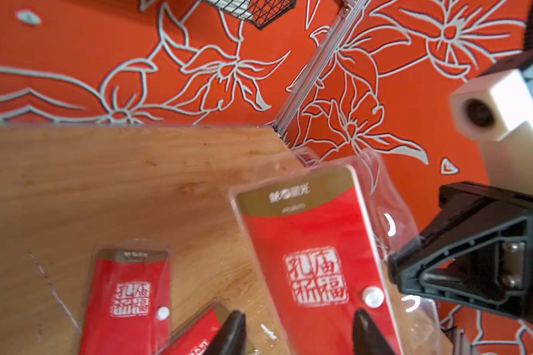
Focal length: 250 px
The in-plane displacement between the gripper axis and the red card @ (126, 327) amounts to 182 millimetres left and 163 millimetres down.
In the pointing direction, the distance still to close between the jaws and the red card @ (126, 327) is 109 millimetres.
